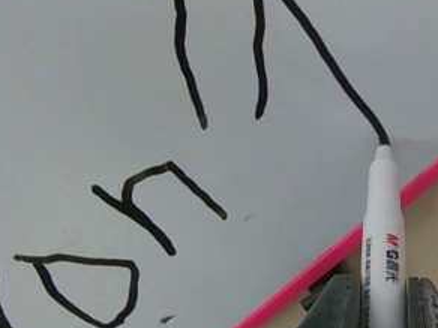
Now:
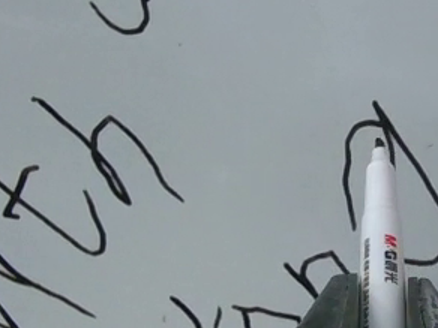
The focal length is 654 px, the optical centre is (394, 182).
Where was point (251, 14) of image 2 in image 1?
out of view
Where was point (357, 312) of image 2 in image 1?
on the gripper
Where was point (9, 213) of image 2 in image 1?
out of view
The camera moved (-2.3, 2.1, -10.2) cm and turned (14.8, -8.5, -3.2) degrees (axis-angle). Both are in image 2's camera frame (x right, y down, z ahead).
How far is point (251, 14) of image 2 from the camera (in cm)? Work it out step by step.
Same point in image 1: out of view, so can't triangulate
Depth by eye ≈ 23.5 cm
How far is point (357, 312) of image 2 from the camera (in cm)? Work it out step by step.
Same point in image 1: it moves with the camera, so can't triangulate
Depth by eye ≈ 11.4 cm
